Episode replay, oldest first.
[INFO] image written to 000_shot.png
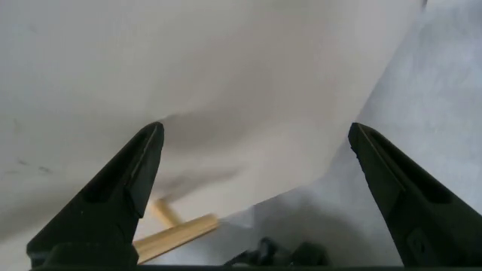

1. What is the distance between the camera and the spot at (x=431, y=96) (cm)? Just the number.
54.5
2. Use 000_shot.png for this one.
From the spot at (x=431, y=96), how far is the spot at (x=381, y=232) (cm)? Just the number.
33.6
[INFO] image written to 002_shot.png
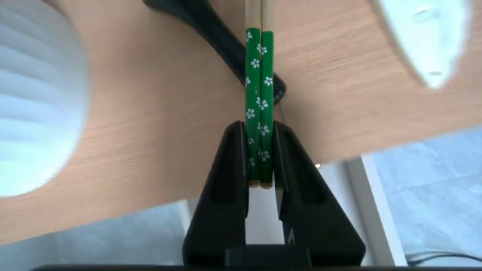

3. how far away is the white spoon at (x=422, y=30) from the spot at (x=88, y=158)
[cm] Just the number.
27.4
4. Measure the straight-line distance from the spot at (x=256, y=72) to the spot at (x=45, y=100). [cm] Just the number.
14.8
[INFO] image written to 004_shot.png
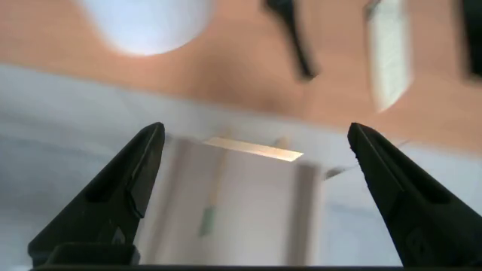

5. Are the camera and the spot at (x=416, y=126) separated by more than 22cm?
Yes.
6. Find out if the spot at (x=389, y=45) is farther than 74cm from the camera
No.
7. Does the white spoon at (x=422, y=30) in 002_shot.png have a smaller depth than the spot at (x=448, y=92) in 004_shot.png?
Yes.
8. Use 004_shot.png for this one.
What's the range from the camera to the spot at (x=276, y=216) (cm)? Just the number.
63.2
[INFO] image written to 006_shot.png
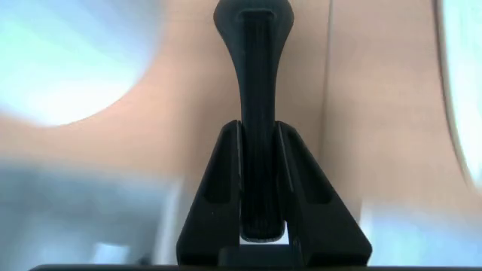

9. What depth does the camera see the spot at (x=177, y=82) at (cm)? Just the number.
21.0
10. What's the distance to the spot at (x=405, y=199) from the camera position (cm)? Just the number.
16.8
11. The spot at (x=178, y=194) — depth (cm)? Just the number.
19.4
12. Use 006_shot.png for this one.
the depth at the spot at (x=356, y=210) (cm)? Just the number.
17.1
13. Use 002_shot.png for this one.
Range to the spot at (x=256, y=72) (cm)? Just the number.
13.1
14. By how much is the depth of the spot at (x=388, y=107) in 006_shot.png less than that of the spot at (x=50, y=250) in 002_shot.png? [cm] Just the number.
84.0
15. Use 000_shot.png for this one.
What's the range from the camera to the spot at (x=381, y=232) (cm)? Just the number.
59.2
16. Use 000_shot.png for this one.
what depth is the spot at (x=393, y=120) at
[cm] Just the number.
59.0
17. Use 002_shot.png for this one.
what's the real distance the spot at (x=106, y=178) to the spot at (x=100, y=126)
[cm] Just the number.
4.5
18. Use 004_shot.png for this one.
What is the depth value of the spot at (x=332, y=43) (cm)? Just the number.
33.6
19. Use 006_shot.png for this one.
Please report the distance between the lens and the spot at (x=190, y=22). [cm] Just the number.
21.1
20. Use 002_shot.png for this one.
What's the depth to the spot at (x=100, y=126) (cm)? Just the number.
21.2
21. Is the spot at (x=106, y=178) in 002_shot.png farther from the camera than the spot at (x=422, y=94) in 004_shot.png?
No.
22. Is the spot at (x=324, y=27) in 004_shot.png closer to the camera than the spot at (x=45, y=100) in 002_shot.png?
No.
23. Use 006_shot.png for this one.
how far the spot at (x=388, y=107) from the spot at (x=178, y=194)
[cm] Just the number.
17.4
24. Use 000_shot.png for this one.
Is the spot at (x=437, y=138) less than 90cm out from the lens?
Yes.
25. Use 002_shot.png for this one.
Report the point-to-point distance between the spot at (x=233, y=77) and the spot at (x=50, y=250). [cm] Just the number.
125.7
